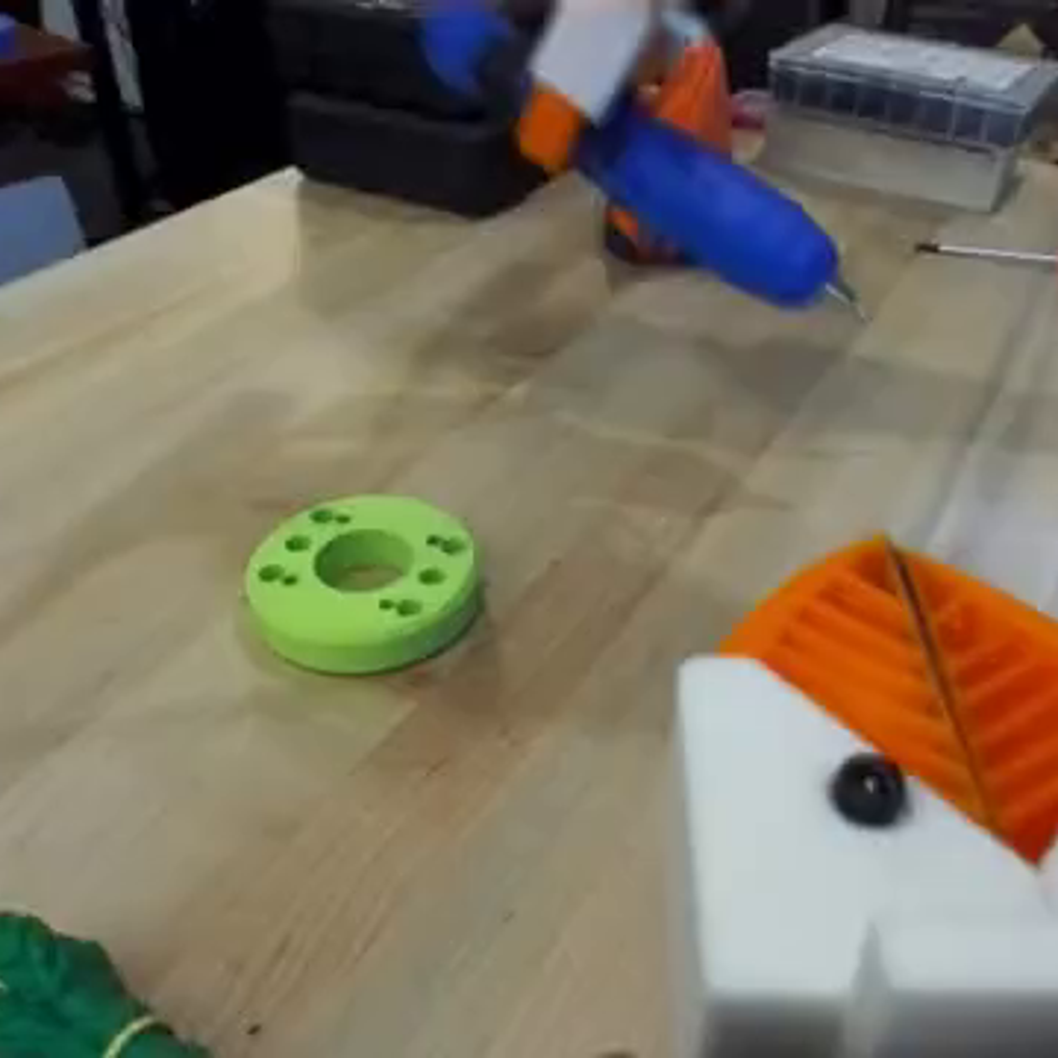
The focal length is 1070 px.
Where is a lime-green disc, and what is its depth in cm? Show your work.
Pixel: (365, 562)
Edge pixels: (245, 592), (477, 576)
Apparent size = √((477 − 245)² + (592 − 576)²) = 233 px
Physical size ≈ 8.5 cm
Depth = focal length × physical size ÷ apparent size = 1070 × 8.5 ÷ 233 = 39.0 cm
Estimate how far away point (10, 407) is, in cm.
52.4
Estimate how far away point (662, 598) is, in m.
0.434
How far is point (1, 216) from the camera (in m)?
1.438
